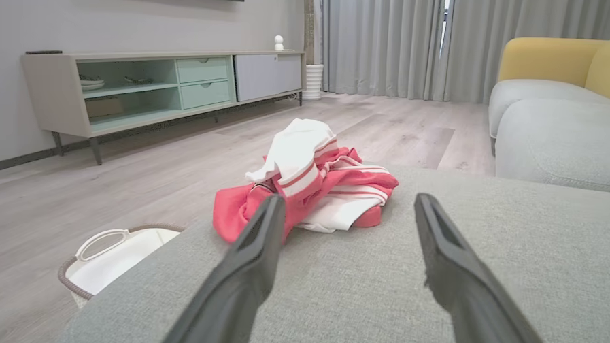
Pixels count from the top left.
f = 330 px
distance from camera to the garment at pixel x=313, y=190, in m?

0.32 metres

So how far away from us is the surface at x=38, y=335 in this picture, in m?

0.73 metres

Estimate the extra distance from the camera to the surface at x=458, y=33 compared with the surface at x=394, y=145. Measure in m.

1.31 metres

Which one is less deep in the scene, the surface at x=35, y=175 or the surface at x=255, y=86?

the surface at x=35, y=175

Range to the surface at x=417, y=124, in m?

2.44 metres

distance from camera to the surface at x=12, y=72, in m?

1.64 metres

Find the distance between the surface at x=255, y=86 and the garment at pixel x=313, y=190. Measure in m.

2.34 metres

